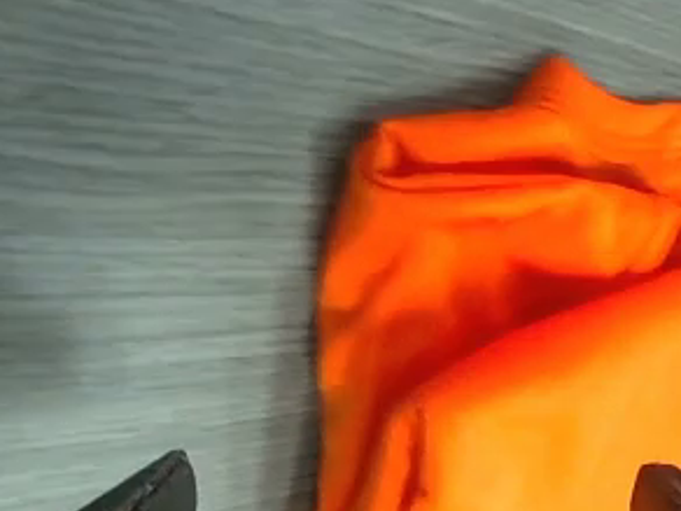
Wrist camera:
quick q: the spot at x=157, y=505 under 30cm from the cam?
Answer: Yes
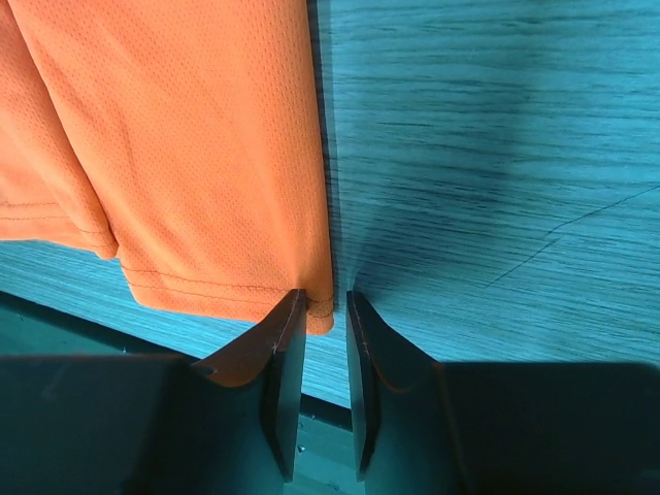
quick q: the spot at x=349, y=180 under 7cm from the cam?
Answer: No
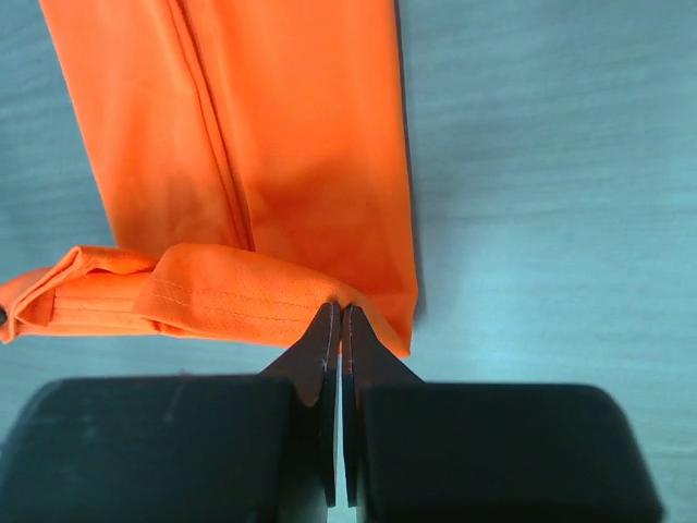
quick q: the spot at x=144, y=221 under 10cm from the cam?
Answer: No
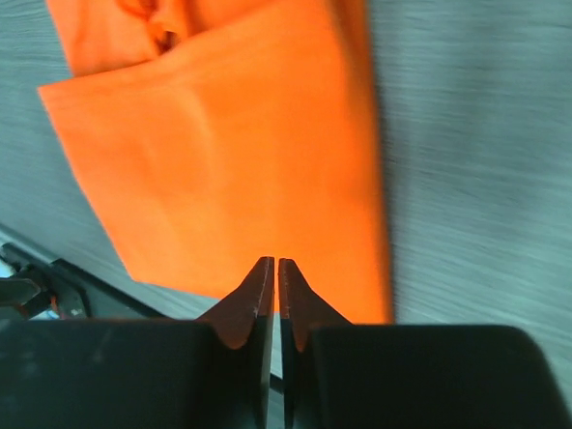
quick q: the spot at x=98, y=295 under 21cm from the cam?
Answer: No
